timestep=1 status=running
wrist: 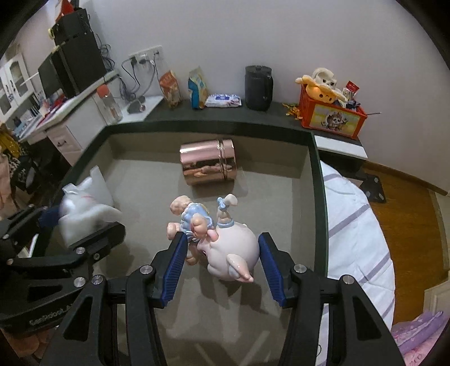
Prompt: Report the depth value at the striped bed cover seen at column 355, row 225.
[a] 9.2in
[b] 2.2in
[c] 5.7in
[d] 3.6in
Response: c

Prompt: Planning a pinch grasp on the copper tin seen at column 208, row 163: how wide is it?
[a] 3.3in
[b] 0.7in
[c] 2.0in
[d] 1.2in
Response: c

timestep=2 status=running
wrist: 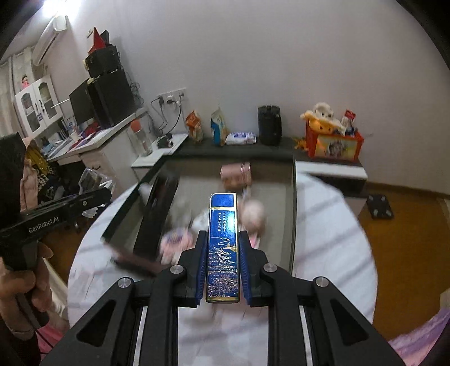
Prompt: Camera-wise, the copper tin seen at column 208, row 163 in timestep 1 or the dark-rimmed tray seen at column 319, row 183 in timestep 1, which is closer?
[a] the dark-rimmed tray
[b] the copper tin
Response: a

